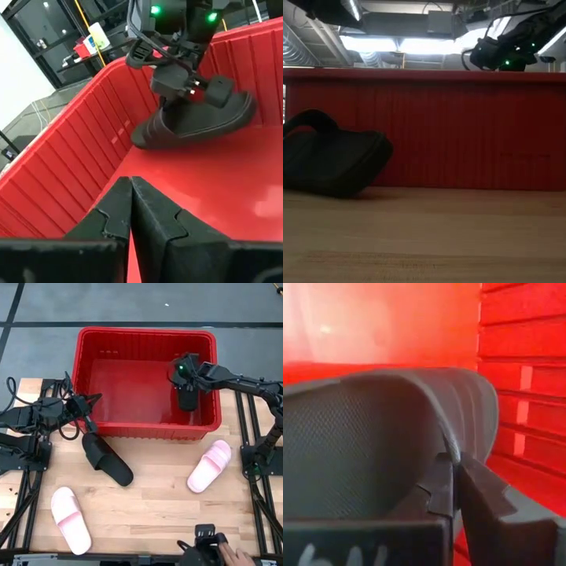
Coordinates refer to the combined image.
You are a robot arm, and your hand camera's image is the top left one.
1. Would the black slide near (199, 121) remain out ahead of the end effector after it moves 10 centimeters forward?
Yep
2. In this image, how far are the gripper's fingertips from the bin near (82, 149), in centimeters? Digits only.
44.4
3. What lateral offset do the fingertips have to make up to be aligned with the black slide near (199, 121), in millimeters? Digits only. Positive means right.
155
